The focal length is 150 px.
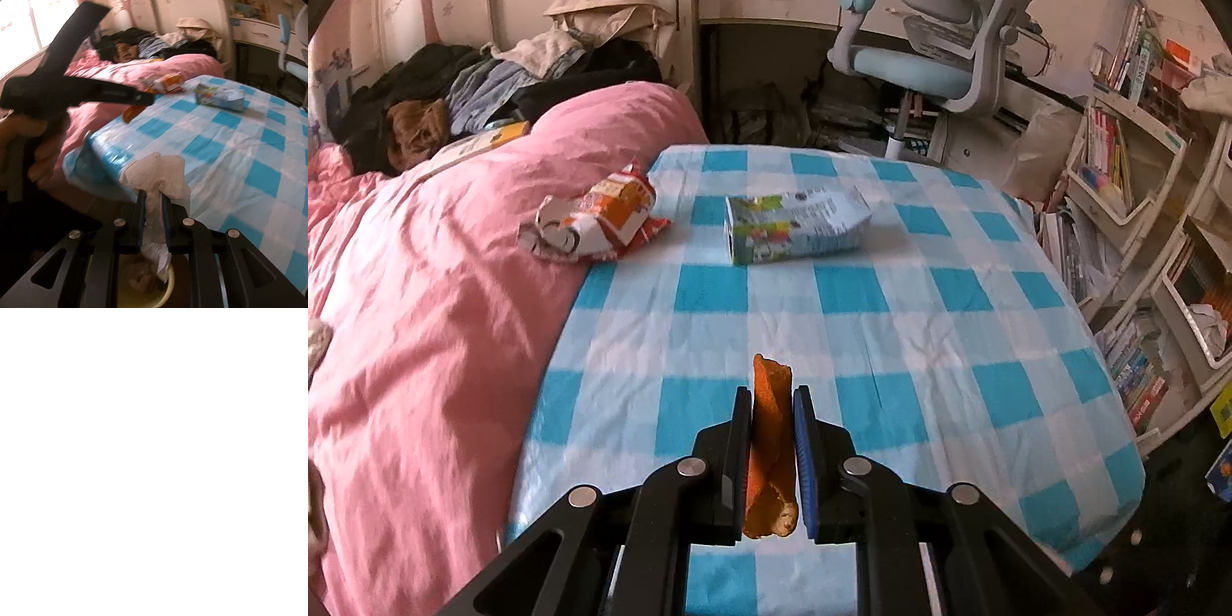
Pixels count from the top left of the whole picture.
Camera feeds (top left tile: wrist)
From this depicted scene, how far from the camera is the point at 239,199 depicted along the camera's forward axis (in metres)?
0.157

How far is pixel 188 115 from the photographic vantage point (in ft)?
1.016

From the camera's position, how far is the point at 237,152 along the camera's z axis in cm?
21.3

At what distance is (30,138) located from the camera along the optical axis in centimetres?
9.3

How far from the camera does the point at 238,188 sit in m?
0.168

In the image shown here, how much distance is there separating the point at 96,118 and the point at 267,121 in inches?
16.20

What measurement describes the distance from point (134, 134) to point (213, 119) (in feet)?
0.547

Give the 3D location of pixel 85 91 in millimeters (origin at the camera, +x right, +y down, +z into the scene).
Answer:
(-47, -43, 85)

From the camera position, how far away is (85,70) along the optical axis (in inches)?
35.59

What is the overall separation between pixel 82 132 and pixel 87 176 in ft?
0.337

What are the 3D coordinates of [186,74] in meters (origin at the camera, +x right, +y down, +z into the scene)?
(0.125, -0.308, 0.492)

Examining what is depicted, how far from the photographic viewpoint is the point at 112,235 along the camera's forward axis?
0.064 meters

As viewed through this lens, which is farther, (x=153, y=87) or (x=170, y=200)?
(x=153, y=87)

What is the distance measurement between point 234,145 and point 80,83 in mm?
239

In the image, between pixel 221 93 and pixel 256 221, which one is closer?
pixel 256 221

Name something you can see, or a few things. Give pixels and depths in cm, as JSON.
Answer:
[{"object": "peel", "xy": [130, 112], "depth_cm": 20.0}, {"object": "cream bin", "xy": [172, 282], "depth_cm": 21.5}, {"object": "carton", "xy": [220, 97], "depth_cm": 29.1}]

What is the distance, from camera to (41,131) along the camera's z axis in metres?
0.084

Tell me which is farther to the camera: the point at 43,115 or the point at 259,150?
the point at 259,150
